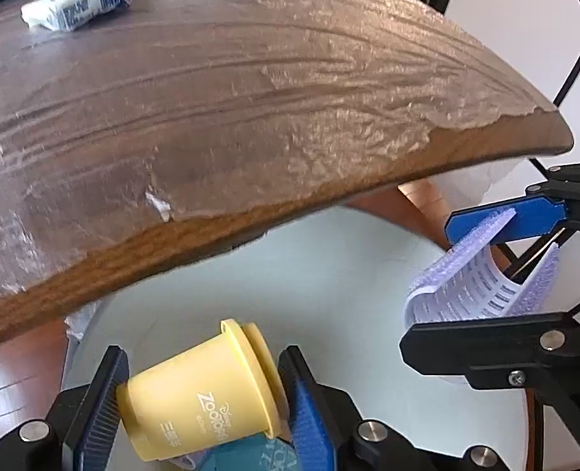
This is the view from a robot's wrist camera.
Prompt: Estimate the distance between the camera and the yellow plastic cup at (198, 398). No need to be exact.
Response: 0.09 m.

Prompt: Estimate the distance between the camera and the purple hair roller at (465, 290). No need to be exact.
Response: 0.13 m.

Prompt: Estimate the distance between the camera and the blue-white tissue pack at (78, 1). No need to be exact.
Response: 0.20 m.

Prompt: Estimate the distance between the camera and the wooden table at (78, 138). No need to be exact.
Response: 0.14 m.

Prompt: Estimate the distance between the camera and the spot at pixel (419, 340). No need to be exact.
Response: 0.11 m.

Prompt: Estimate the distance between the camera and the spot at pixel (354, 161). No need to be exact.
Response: 0.17 m.

